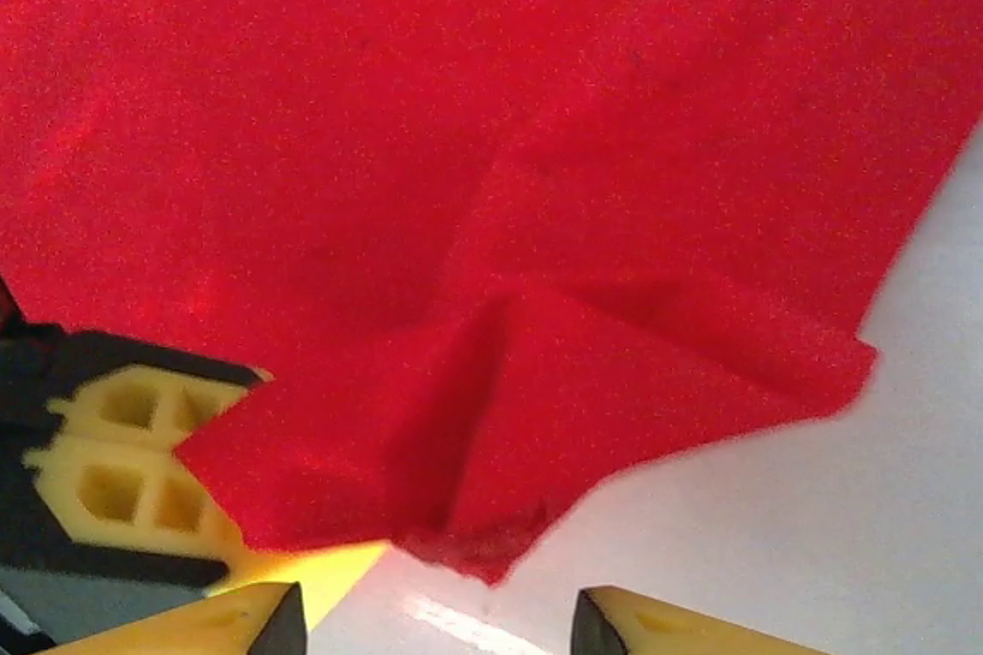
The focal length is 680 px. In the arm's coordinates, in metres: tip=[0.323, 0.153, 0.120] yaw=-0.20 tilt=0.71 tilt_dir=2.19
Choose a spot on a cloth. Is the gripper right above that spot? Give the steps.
Cloth: pixel (210, 134)
Spot straight below the gripper: (646, 495)
Gap right in the picture ≈ -0.169 m
Gap up in the picture ≈ 0.127 m
Picture right, in the arm's axes = (cos(yaw), sin(yaw)) = (cos(-0.20), sin(-0.20)) = (0.980, -0.199)
Picture up, in the arm's axes = (-sin(yaw), cos(yaw)) = (0.199, 0.980)
Move = gap right × picture right + gap up × picture up = -0.169 × (0.980, -0.199) + 0.127 × (0.199, 0.980) = (-0.140, 0.158) m
Target = tip + move = (0.323, 0.153) + (-0.140, 0.158) = (0.183, 0.311) m
Distance to move = √((-0.140)² + 0.158²) = 0.211 m
Lined up (within 0.02 m)? 0.211 ≥ 0.02, so no
